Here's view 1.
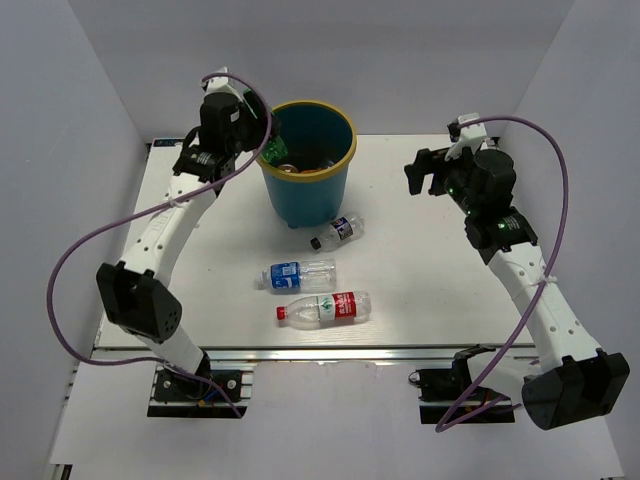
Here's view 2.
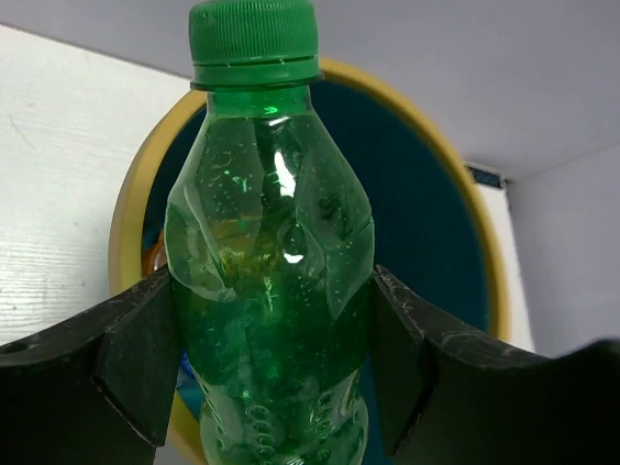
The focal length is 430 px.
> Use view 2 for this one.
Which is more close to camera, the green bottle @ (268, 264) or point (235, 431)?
I'd say the green bottle @ (268, 264).
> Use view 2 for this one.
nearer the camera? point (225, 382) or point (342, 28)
Point (225, 382) is closest.
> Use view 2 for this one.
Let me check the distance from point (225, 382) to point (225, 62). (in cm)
approx 8.6 centimeters
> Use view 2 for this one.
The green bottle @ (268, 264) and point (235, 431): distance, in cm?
About 6.0 centimeters apart.
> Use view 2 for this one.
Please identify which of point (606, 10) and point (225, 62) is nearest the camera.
Looks like point (225, 62).
